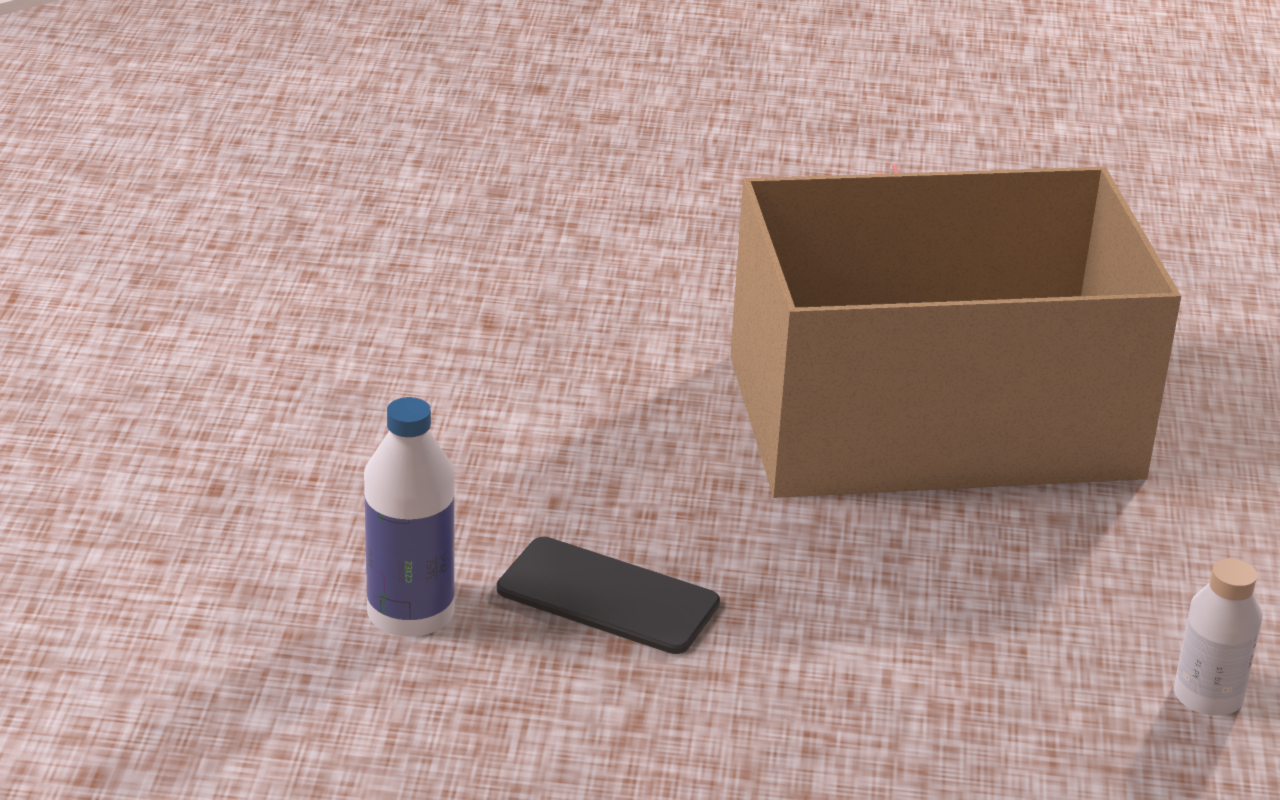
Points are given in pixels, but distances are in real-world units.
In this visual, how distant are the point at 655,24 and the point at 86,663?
3.671 feet

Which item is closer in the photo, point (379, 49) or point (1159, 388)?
point (1159, 388)

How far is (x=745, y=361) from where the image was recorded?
209.3 cm

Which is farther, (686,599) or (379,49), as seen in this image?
(379,49)

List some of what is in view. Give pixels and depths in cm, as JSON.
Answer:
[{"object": "bottle", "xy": [409, 525], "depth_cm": 178.8}]

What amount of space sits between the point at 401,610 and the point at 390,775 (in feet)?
0.484

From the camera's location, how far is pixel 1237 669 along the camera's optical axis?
178.7 centimetres

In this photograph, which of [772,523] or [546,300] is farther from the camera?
[546,300]

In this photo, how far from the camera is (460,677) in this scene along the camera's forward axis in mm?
1808

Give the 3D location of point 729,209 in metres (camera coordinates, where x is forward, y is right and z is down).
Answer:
(2.367, 0.082, -0.174)

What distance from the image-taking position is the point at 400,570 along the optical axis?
1810mm

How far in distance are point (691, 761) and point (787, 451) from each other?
0.317 m

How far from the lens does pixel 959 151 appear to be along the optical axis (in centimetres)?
247.7

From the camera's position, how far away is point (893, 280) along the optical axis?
2.137m

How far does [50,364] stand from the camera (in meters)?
2.111

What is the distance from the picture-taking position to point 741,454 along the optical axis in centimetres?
204.6

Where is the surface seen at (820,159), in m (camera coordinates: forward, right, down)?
(2.453, 0.171, -0.228)

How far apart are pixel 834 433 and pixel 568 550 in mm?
225
